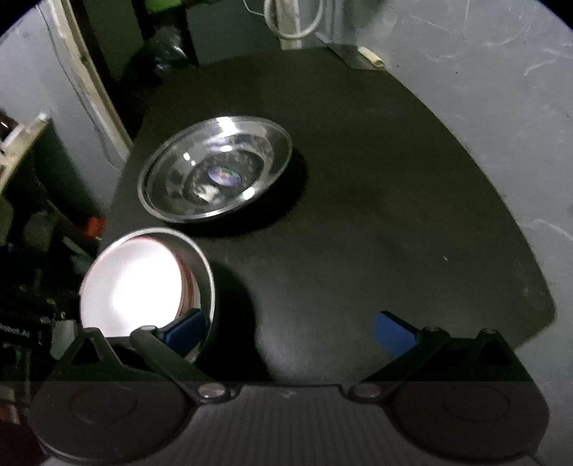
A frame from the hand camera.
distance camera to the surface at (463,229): 23 cm
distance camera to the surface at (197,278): 17 cm
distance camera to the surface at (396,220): 24 cm
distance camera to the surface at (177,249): 17 cm
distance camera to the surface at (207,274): 16 cm
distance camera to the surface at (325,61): 46 cm
